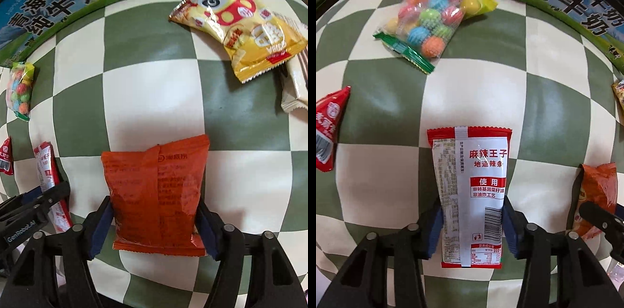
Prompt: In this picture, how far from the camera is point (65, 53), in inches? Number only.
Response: 4.6

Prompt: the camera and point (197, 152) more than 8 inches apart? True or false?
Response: false

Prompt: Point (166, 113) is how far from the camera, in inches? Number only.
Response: 4.1

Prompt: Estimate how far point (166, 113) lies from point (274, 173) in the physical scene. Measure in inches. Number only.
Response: 3.9

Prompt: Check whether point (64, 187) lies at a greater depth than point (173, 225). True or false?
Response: true

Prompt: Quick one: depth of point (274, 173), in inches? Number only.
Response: 3.4

